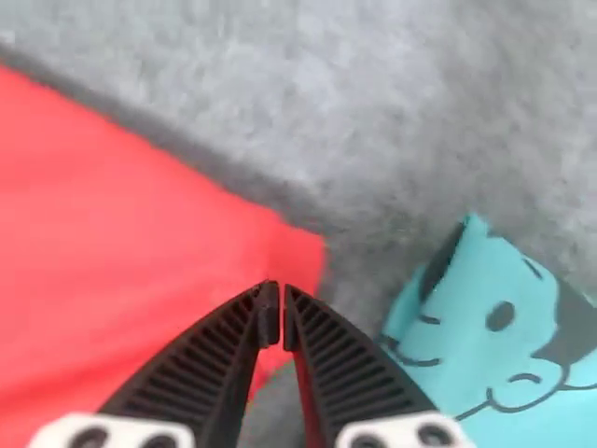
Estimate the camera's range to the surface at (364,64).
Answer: 14.7 cm.
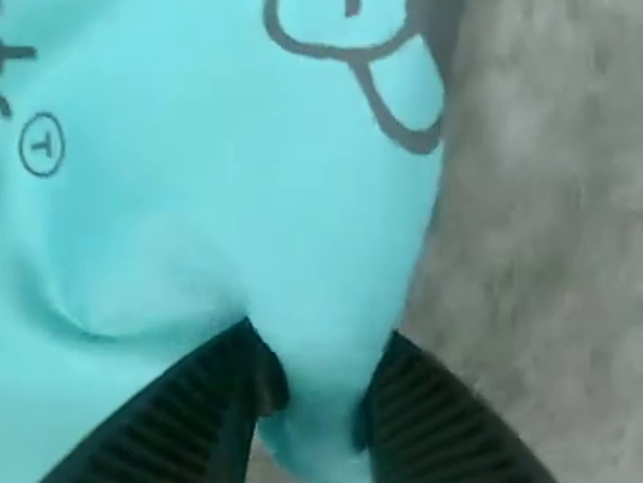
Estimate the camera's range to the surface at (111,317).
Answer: 13.9 cm.
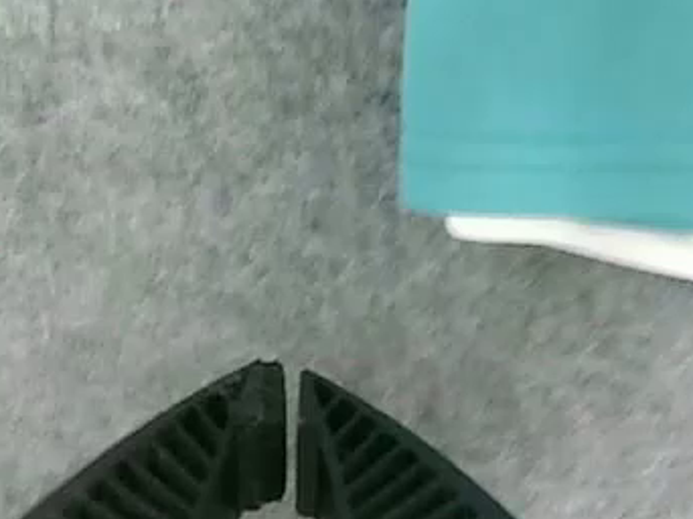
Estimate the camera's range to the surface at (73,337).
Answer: 24.9 cm.
